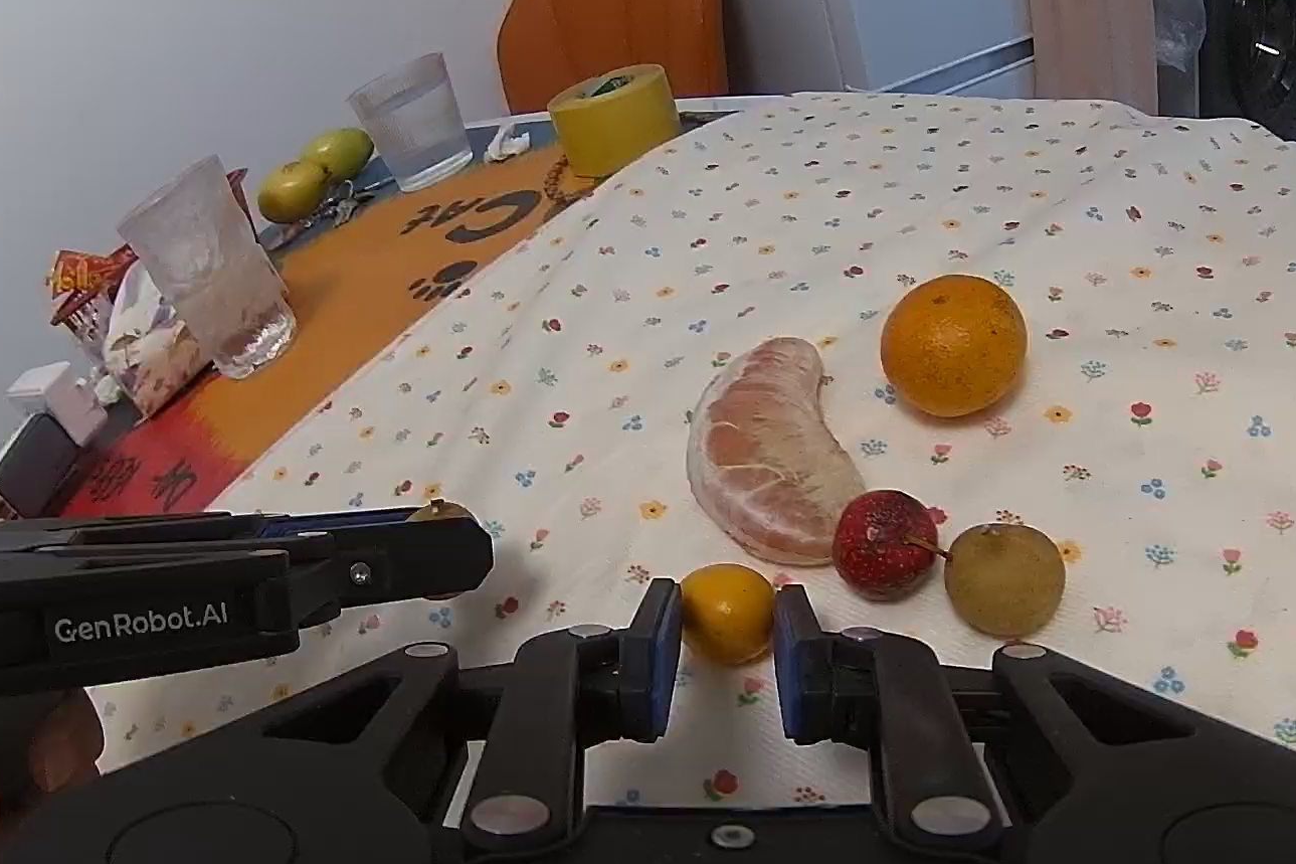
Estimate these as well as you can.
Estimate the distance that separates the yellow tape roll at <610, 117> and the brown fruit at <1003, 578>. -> 0.381 metres
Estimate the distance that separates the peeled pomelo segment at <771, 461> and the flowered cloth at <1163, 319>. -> 0.147 metres
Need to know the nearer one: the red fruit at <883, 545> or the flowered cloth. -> the red fruit
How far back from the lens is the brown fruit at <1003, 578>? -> 0.154 metres
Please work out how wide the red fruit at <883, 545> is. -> 0.025 metres
